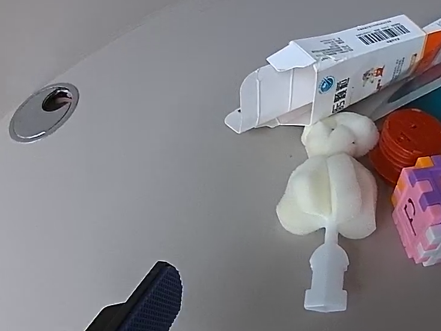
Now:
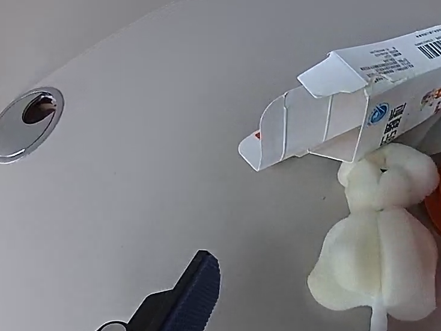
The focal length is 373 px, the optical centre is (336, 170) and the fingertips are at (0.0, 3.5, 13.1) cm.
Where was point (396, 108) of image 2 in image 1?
[341, 81]
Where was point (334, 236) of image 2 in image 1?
[295, 173]
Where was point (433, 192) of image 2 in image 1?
[375, 146]
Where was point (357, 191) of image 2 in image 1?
[313, 142]
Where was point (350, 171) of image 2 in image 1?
[309, 131]
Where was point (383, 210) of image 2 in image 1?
[332, 155]
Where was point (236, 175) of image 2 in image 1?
[222, 141]
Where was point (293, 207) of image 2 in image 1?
[267, 163]
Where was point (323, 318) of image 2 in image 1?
[289, 243]
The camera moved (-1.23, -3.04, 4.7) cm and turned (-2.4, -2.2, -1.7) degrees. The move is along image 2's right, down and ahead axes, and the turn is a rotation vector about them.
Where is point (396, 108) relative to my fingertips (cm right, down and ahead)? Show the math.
Match in image 1: (341, 81)
Lens distortion: small
Without the rotation = (341, 81) rotated by (2.4, 2.2, 1.7) degrees = (358, 65)
Shift in y = 65 − 108 = -43 px
Pixels from centre = 65 − 170 = -105 px
Depth = (focal length × move down − pixels from centre × move ahead) / shift = (373 × (-3.04) − (-105) × 4.7) / (-43) = (-1133.92 − (-493.5)) / (-43) = -640.42 / (-43) = 14.9 cm
Right of the camera = (x − centre x) × depth / focal length = (396 − 336) × 14.9 / 373 = 2.4 cm
Down from the camera = (y − centre y) × depth / focal length = (108 − 170) × 14.9 / 373 = -2.5 cm
From the fingertips = (right, down, depth) − fingertips = (2.4, -2.5, 14.9) − (0.0, 3.5, 13.1) = (2.4, -6.0, 1.8) cm
Is that point where the fingertips would close? no
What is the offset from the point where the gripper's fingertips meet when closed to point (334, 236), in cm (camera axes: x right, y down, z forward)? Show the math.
Match in image 1: (295, 173)
Lens distortion: small
Without the rotation = (295, 173) rotated by (2.4, 2.2, 1.7) degrees = (310, 156)
Shift in y = 156 − 236 = -80 px
Pixels from centre = 156 − 170 = -14 px
Depth = (focal length × move down − pixels from centre × move ahead) / shift = (373 × (-3.04) − (-14) × 4.7) / (-80) = (-1133.92 − (-65.8)) / (-80) = -1068.12 / (-80) = 13.4 cm
Right of the camera = (x − centre x) × depth / focal length = (334 − 336) × 13.4 / 373 = -0.1 cm
Down from the camera = (y − centre y) × depth / focal length = (236 − 170) × 13.4 / 373 = 2.4 cm
From the fingertips = (right, down, depth) − fingertips = (-0.1, 2.4, 13.4) − (0.0, 3.5, 13.1) = (-0.1, -1.1, 0.3) cm
Is that point where the fingertips would close? maybe
